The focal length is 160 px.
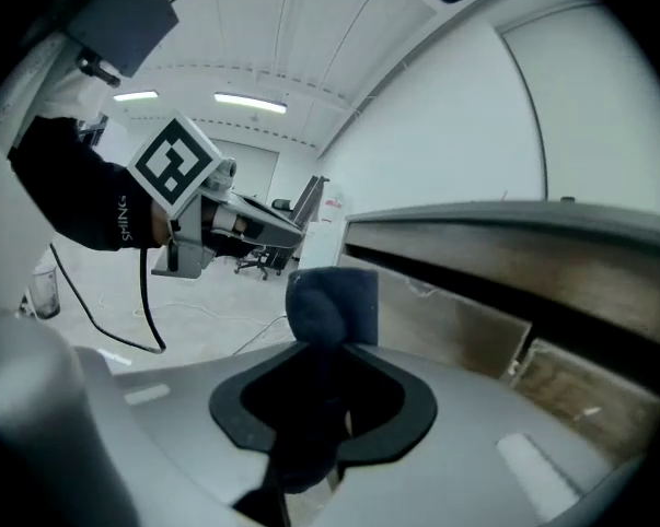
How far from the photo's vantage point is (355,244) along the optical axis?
0.361 metres

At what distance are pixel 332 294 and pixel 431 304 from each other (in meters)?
0.145

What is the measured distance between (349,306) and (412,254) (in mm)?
155

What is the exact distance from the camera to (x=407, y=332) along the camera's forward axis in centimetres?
20.5

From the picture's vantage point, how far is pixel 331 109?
2.000 metres

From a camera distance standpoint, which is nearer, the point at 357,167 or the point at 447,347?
the point at 447,347

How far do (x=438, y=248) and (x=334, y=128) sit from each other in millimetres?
3166

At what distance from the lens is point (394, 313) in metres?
0.233

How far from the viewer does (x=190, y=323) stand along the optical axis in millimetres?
935

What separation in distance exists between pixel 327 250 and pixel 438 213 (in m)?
1.647

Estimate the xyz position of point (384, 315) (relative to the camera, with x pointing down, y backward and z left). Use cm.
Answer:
(8.3, -25.1, -8.8)

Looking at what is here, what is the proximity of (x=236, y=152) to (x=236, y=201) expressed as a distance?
3.813 meters

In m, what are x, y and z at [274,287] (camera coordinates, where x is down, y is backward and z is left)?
(0.283, -1.893, 0.667)

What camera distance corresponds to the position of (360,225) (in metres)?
0.350

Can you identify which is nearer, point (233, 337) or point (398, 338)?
point (398, 338)

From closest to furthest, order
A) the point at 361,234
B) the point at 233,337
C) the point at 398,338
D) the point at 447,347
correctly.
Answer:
the point at 447,347 < the point at 398,338 < the point at 361,234 < the point at 233,337

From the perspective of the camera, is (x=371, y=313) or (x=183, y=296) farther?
(x=183, y=296)

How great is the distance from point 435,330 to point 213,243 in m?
0.260

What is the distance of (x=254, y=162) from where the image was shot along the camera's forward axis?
2862 mm

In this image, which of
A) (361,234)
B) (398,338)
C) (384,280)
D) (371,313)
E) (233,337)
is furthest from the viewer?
(233,337)

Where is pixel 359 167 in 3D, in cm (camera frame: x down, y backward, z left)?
(-94.2, -147.1, -29.4)

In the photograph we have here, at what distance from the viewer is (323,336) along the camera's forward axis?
101 mm

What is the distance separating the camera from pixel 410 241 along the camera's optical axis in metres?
0.220
